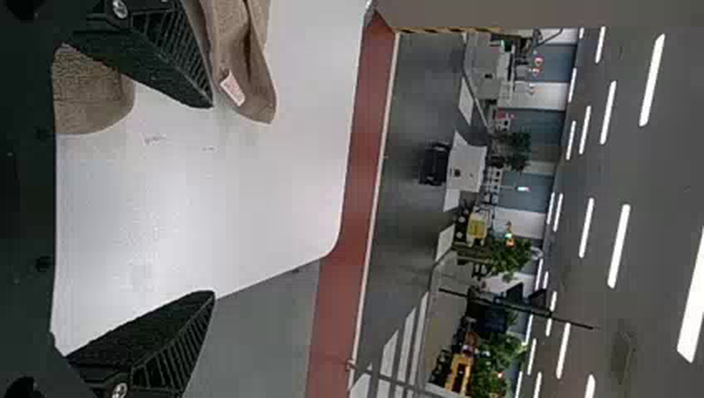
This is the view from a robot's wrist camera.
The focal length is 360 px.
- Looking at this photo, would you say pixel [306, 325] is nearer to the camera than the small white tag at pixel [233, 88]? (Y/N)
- N
